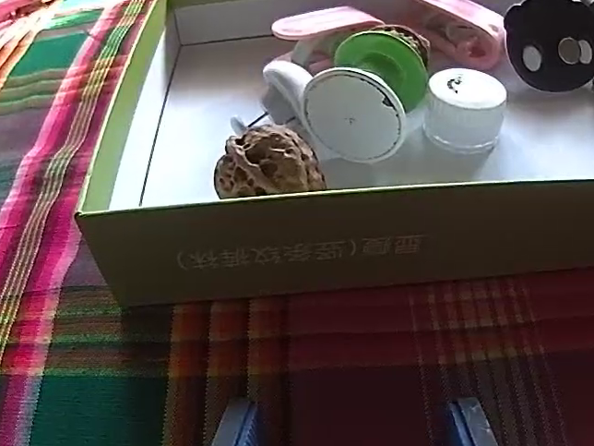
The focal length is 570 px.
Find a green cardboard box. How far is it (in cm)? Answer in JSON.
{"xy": [445, 243], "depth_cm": 13.8}
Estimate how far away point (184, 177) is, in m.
0.18
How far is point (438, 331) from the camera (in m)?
0.14
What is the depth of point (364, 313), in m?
0.15
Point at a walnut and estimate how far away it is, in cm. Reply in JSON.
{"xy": [269, 164], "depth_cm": 14.6}
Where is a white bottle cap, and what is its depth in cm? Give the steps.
Pixel: (468, 109)
Endpoints: (425, 104), (504, 120)
Apparent size = sqrt((504 - 425)**2 + (120 - 104)**2) = 81 px
True size ~ 2.6 cm
Distance from the camera = focal length * true size / apparent size = 570 * 2.6 / 81 = 18.3 cm
